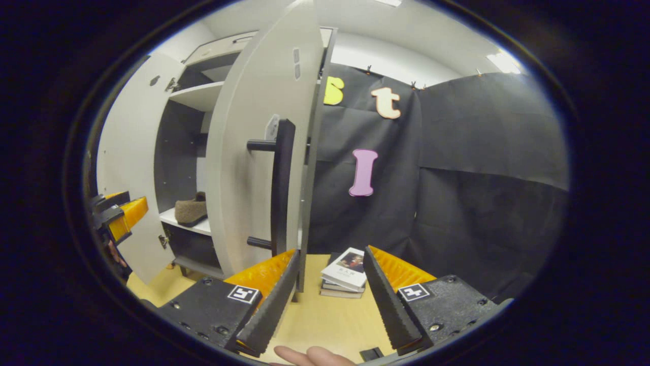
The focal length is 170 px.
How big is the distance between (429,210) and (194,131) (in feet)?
4.819

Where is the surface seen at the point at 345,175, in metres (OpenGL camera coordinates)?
(0.130, 0.090, -1.083)

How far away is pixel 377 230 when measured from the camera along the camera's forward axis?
119.2cm

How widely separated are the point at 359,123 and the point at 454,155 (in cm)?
66.6

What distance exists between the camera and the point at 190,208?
13.45 inches

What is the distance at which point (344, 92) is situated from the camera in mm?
975

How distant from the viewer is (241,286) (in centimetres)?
6.6

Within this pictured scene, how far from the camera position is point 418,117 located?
0.972 meters

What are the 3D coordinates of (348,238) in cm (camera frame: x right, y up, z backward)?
(17.7, -44.6, -119.4)

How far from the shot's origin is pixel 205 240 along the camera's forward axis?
0.528 meters

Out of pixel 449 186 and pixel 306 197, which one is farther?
pixel 449 186

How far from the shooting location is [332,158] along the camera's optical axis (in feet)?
3.451

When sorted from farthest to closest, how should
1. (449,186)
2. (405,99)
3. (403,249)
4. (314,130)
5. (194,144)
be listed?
(403,249) > (405,99) > (449,186) > (194,144) > (314,130)

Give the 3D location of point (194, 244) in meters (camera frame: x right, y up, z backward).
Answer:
(-0.547, -0.273, -0.473)

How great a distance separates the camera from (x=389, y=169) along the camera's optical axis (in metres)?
1.087

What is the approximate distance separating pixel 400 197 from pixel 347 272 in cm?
76.2

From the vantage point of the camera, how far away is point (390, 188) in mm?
1117

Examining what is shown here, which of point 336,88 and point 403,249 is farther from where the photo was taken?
point 403,249

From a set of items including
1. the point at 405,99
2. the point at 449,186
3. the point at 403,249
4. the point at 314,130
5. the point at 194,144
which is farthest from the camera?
the point at 403,249

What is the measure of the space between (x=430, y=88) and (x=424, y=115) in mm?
268

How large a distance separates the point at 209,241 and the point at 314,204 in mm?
712

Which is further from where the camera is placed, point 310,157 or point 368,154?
point 368,154

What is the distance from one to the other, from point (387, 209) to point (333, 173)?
51.0cm
